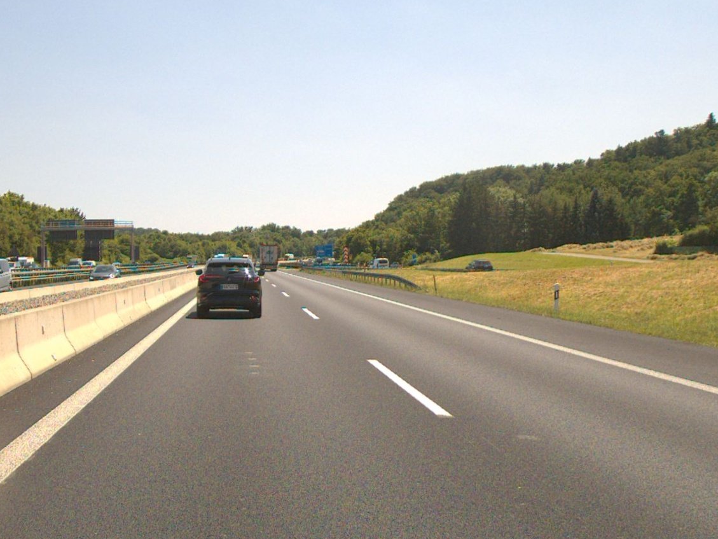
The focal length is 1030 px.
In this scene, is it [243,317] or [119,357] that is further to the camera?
[243,317]

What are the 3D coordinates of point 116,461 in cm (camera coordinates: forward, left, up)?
(776, 186, -141)

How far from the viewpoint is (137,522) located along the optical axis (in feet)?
19.4

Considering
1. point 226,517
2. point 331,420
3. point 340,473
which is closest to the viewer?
point 226,517

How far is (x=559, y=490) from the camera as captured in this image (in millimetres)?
7146

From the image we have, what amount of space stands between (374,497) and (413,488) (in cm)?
47

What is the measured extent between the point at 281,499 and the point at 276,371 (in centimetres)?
773

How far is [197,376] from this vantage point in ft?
44.3

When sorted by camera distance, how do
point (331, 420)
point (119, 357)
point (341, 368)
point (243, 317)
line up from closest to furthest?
point (331, 420), point (341, 368), point (119, 357), point (243, 317)

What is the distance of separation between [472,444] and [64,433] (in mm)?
3603

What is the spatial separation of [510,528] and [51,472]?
335cm

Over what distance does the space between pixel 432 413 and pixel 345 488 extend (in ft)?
12.2

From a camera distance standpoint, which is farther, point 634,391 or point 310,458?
point 634,391

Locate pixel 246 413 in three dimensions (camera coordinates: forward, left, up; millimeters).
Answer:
(10366, 1142, -1389)

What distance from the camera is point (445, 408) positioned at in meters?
10.9

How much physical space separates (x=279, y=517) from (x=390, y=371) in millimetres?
8302

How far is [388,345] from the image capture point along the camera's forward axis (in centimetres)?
1902

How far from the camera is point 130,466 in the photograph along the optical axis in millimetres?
7607

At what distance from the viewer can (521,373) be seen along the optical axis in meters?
14.6

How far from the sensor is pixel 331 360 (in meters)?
16.1

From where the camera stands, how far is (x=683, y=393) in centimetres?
1269

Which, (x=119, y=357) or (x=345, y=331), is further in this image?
(x=345, y=331)

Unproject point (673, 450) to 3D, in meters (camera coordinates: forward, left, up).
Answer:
(8.80, -2.60, -1.43)
